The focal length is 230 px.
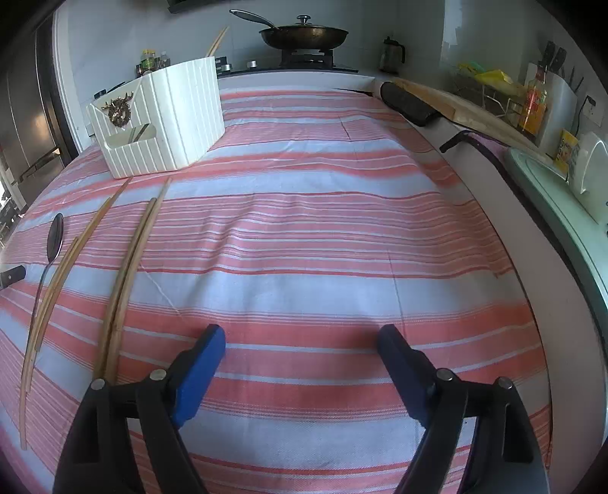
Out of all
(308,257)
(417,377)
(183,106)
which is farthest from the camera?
(183,106)

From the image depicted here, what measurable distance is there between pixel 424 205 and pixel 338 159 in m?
0.100

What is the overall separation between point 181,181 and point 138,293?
0.134 m

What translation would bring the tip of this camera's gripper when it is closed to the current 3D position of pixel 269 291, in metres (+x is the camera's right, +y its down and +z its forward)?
(-0.019, -0.020, 0.004)

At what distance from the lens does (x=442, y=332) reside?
112 millimetres

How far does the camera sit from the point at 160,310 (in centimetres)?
12.4

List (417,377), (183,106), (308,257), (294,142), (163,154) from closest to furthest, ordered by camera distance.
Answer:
1. (417,377)
2. (308,257)
3. (183,106)
4. (163,154)
5. (294,142)

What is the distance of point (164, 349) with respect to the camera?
0.109m

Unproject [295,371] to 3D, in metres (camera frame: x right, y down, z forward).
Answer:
(-0.002, 0.053, 0.105)

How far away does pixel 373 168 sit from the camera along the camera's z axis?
0.211 metres

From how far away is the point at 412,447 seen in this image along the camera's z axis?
0.076m

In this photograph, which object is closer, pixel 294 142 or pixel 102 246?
pixel 102 246

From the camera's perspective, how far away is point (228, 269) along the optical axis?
0.143 meters

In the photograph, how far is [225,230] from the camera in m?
0.164

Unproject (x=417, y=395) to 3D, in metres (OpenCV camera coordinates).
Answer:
(0.041, 0.046, 0.064)

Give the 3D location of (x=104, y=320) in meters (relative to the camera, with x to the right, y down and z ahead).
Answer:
(-0.135, 0.040, 0.115)

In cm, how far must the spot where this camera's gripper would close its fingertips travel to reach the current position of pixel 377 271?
5.7

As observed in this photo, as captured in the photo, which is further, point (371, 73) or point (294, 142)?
point (371, 73)

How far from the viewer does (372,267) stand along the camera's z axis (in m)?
0.142

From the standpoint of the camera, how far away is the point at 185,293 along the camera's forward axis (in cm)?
13.2

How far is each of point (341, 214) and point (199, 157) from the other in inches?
7.44

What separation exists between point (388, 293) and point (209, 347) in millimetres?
101

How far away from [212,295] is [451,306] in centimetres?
14.6

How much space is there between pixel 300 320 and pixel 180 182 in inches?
7.54

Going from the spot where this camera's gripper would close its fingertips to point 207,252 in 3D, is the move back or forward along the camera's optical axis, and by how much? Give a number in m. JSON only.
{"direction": "forward", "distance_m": 0.023}

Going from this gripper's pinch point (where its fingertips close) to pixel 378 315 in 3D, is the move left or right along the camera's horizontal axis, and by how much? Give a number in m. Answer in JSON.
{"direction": "right", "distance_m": 0.042}

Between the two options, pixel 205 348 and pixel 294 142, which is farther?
pixel 294 142
